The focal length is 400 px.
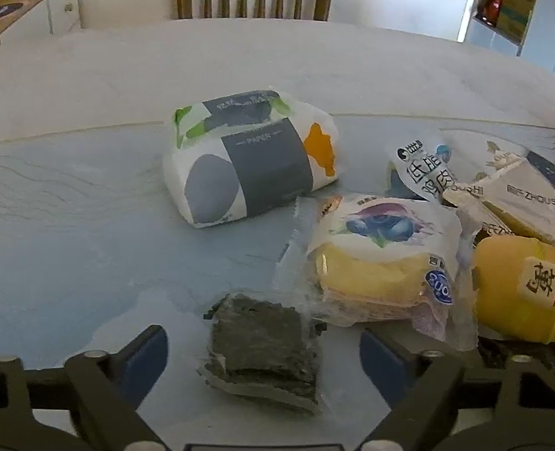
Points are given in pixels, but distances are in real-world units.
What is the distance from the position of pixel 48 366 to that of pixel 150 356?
0.283ft

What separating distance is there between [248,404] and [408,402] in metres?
0.10

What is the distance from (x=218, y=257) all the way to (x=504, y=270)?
147 mm

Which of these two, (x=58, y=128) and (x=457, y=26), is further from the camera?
(x=457, y=26)

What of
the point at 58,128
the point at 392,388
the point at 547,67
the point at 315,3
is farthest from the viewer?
the point at 547,67

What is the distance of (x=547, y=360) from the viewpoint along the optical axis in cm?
14.9

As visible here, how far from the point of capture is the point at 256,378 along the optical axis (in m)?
0.15

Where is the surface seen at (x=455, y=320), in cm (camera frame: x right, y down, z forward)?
(7.8, 4.1, 16.1)

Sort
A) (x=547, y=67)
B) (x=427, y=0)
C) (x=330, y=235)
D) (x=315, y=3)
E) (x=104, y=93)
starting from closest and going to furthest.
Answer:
(x=330, y=235)
(x=104, y=93)
(x=315, y=3)
(x=427, y=0)
(x=547, y=67)

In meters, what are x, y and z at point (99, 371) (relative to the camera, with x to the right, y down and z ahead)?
(-0.042, 0.034, 0.084)

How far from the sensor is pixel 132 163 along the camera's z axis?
0.28 m

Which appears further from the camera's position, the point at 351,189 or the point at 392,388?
the point at 351,189

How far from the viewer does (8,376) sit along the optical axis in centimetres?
7.4

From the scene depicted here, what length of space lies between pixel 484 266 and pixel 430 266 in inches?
1.15

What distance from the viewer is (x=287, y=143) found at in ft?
0.78

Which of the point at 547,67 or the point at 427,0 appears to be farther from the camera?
the point at 547,67

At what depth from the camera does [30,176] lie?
25.7 cm

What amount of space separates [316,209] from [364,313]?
0.299ft

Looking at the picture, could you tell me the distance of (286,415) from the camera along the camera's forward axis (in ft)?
0.52

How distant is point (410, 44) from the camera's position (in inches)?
21.65

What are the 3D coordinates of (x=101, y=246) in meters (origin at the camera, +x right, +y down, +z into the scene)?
(-0.101, 0.012, 0.217)

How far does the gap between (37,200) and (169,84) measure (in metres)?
0.19

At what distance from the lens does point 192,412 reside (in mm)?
156
